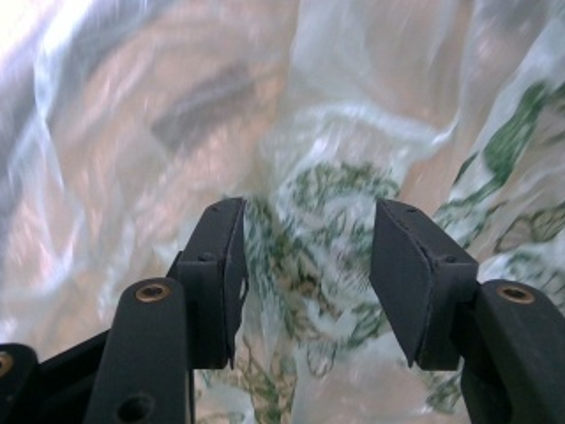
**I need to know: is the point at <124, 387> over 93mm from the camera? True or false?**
false

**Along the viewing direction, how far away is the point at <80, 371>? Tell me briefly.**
The depth is 63mm.

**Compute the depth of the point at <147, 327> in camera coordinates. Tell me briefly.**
About 61mm.

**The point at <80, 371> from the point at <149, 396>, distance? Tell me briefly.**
approx 23mm

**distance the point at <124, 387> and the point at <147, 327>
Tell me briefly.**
I get 13mm.

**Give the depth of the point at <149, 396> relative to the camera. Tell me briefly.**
Close to 48mm.

